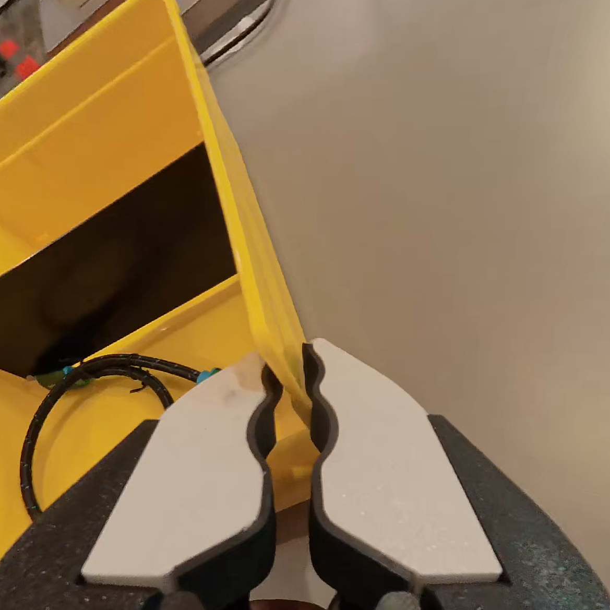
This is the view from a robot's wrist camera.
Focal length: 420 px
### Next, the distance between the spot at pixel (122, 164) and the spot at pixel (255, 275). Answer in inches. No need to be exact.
11 inches.

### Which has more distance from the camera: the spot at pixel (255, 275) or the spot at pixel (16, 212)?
The spot at pixel (16, 212).

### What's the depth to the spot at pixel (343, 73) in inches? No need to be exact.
14 inches.

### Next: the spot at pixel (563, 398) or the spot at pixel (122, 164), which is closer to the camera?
The spot at pixel (563, 398).

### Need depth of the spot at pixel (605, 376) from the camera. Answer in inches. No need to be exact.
6 inches.

